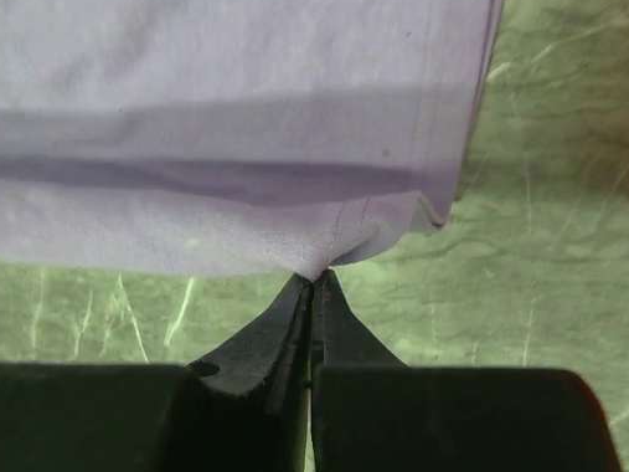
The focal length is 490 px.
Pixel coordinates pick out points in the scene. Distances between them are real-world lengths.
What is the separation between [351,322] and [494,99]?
0.380 ft

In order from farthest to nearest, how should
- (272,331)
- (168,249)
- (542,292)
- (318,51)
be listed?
(168,249) > (542,292) > (318,51) > (272,331)

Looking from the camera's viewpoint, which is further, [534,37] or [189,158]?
[189,158]

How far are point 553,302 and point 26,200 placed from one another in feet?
0.833

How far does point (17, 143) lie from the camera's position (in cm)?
23.7

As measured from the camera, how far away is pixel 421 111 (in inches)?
7.16

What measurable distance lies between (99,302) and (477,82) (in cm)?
22.7

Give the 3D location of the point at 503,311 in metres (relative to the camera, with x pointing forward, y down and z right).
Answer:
(0.216, 0.033, 0.084)

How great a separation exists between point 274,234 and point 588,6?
132 millimetres

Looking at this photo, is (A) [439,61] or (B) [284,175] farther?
(B) [284,175]

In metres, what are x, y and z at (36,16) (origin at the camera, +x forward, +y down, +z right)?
(0.202, -0.091, -0.116)

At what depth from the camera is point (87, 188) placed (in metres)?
0.237

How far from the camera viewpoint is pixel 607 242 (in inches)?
7.43

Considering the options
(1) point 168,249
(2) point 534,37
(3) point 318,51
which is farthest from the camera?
(1) point 168,249

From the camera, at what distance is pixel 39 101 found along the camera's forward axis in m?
0.222

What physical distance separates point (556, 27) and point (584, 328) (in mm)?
128

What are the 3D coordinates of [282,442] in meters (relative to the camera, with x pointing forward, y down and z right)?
(0.062, 0.026, -0.004)

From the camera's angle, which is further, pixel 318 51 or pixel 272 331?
pixel 318 51

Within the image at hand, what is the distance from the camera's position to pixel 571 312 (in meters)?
0.208

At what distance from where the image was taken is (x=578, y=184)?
7.11 inches

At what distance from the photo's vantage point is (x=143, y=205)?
8.93 inches

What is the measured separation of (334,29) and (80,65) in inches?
4.42

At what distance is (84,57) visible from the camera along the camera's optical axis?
20.6 cm
